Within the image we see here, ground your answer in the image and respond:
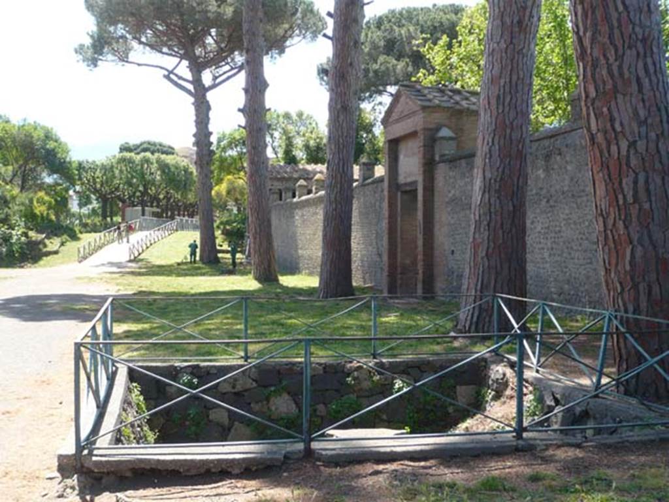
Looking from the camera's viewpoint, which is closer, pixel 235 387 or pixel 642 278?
pixel 642 278

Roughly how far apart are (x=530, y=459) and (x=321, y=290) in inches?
426

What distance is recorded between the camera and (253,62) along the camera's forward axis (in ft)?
69.1

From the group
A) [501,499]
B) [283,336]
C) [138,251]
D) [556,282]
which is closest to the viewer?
[501,499]

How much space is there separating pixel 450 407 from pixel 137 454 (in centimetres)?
439

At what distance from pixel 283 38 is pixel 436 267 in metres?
15.6

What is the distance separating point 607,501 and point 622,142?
340cm

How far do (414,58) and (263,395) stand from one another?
32311 mm

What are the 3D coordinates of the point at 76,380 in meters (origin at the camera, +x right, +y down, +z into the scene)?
(-1.80, 0.90, 5.10)

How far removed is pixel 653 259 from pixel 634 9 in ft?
7.09

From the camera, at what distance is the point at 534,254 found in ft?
42.8

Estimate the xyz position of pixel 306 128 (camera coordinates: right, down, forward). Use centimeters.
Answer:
(-220, -972, 5809)

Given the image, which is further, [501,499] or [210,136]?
[210,136]

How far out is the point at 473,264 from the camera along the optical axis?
33.5 ft

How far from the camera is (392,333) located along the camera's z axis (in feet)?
35.1

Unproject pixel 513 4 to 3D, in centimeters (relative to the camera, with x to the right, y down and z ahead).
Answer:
(241, -332, 987)

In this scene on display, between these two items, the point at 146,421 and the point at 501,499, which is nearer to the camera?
the point at 501,499

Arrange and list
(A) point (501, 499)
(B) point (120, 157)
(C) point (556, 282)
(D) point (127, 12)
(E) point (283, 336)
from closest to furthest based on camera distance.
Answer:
(A) point (501, 499), (E) point (283, 336), (C) point (556, 282), (D) point (127, 12), (B) point (120, 157)

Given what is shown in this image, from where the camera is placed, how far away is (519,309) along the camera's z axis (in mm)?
10008

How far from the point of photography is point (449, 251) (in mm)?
15500

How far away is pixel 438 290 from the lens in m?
15.9

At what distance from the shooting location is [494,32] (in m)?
10.0

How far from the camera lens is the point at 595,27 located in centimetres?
639
